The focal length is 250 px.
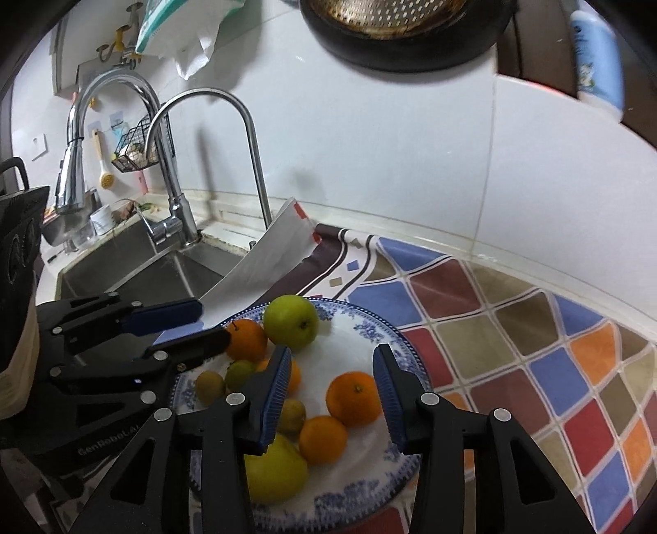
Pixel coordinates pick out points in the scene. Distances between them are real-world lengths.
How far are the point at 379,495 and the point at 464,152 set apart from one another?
29.5cm

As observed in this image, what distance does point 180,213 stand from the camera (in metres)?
0.417

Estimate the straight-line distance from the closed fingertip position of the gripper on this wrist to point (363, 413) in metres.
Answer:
0.057

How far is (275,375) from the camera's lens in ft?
0.307

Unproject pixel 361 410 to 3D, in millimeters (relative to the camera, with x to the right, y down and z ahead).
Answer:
(19, 83, 150)

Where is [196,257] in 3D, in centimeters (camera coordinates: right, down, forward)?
(-25.0, -4.6, 41.8)

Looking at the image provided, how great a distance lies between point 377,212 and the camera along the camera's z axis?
306 mm

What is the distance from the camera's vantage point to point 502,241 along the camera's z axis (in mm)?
230

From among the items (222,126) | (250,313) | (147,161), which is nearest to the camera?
(250,313)

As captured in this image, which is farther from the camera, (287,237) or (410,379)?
(287,237)

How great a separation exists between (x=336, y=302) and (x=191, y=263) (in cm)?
30.1

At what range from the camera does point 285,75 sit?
0.812ft

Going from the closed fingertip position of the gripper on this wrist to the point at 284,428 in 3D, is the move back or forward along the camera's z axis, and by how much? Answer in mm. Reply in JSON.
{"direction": "forward", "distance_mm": 24}

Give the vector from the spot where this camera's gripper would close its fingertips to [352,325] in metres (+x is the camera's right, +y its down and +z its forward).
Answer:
(0.019, 0.004, 0.107)

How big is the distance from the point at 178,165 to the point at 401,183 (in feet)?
1.877

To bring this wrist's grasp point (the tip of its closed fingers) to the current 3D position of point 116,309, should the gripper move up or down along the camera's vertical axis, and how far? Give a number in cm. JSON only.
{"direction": "up", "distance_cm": 2.0}

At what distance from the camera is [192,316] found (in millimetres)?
151

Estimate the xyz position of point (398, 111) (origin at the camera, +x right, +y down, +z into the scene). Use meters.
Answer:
(0.069, -0.179, 0.215)

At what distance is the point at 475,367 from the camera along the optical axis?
0.195m

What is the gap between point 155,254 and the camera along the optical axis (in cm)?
45.5

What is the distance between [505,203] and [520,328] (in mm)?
133

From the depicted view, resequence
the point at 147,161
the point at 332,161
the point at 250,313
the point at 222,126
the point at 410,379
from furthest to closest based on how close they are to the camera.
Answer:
the point at 147,161 > the point at 222,126 > the point at 332,161 > the point at 250,313 > the point at 410,379

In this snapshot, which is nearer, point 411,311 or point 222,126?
point 411,311

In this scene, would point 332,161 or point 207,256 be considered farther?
point 207,256

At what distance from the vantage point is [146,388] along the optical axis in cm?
8.2

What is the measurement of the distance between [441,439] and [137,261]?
61.3 centimetres
